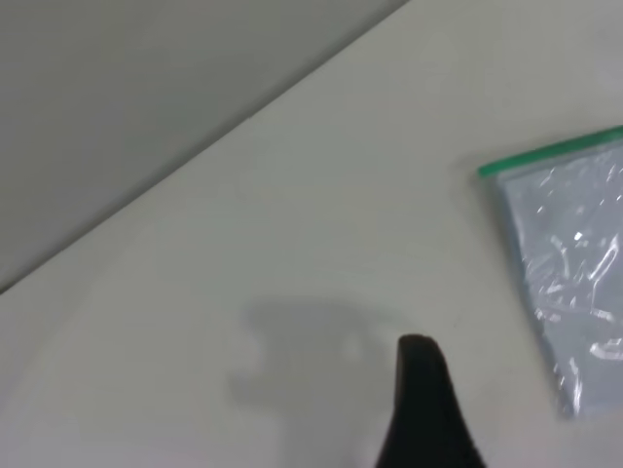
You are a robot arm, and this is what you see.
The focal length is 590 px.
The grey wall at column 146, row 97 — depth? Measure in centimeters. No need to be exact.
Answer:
About 46 centimeters
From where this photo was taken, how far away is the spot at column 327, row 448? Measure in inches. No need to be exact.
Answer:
About 20 inches
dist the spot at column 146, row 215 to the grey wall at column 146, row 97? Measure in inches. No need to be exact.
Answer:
About 5 inches
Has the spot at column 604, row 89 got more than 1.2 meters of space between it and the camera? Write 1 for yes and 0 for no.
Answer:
0
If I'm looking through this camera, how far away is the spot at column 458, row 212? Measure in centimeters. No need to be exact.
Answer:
About 55 centimeters
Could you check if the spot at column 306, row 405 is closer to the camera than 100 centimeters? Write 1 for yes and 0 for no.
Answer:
1
